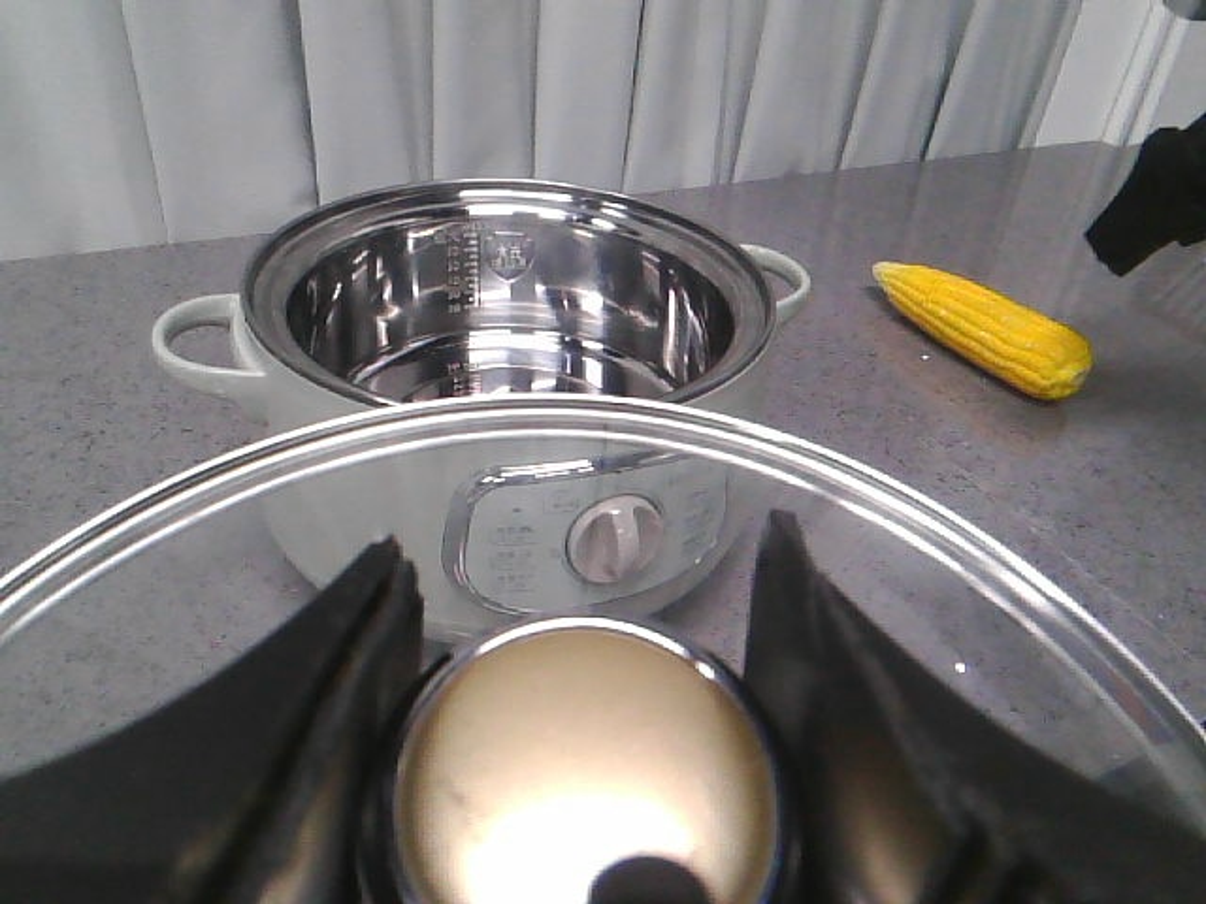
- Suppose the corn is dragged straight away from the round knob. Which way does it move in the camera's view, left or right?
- Right
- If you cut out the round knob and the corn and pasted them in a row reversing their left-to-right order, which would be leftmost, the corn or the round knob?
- The corn
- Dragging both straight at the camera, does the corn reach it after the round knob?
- Yes
